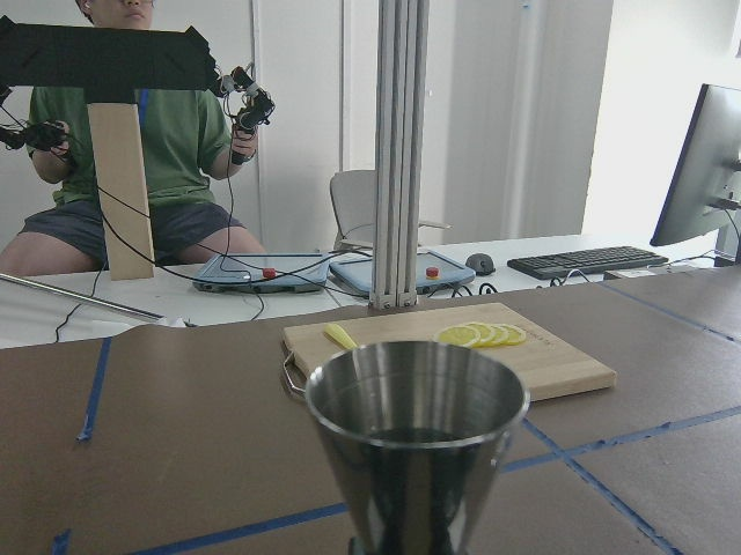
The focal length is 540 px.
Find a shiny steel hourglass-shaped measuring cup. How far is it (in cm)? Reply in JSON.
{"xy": [411, 450], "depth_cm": 17.2}
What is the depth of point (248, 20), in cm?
241.8
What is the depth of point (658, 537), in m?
0.389
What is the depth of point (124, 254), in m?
1.247
